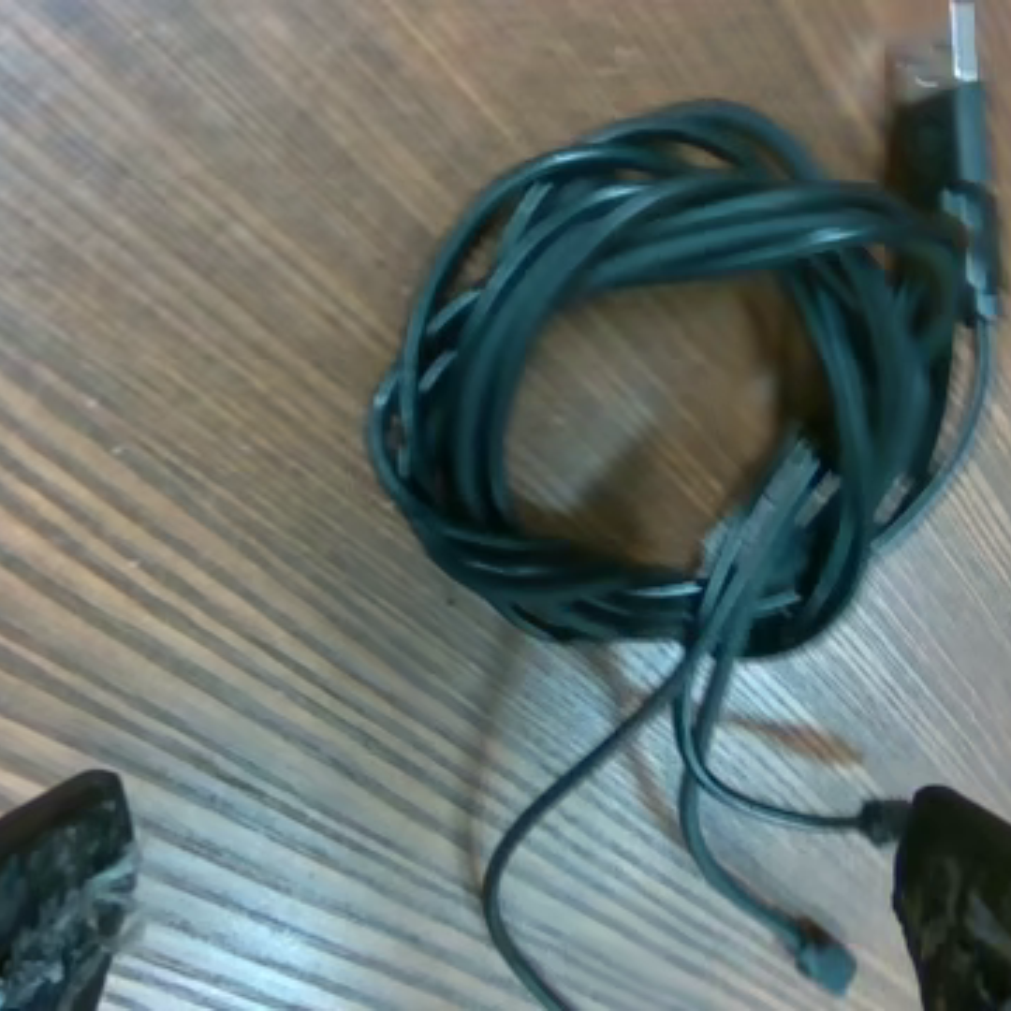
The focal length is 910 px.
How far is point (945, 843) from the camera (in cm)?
8.7
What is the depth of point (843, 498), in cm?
15.4
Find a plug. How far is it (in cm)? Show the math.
Position in the image: (939, 164)
Opposite edges: (887, 171), (990, 160)
Apparent size = √((990 - 887)² + (171 - 160)²) = 104 px
Actual size ≈ 1.7 cm
Distance from the camera = focal length × actual size / apparent size = 910 × 1.7 / 104 = 14.9 cm
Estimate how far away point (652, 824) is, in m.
0.20
